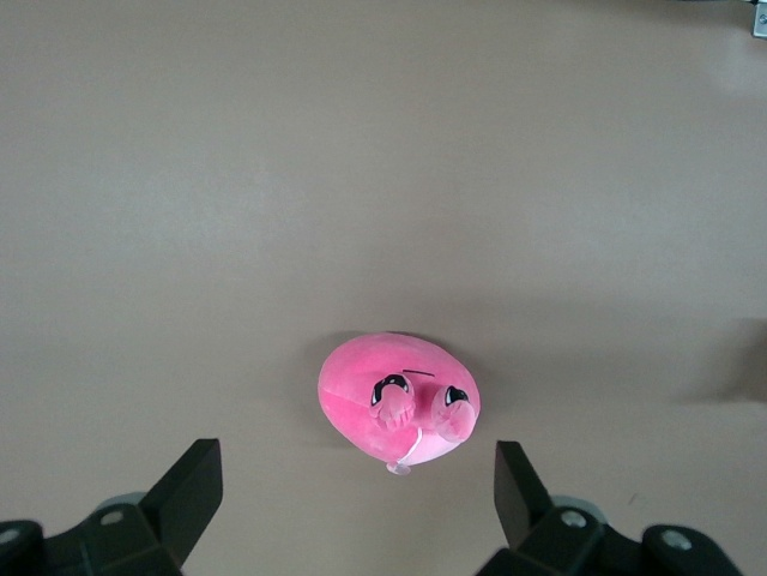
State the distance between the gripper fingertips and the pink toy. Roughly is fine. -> 11 inches.
